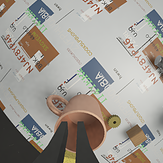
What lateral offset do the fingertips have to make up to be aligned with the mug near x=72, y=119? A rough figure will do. Left by 1 cm.
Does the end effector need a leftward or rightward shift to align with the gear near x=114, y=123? Right.
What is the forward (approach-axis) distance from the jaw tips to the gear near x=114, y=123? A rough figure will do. 14 cm.
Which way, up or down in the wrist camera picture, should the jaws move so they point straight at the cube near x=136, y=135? Down.
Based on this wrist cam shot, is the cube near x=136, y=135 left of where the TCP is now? No.
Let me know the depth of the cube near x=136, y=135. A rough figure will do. 23 cm.
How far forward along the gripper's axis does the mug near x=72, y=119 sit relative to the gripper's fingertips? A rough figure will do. 15 cm.
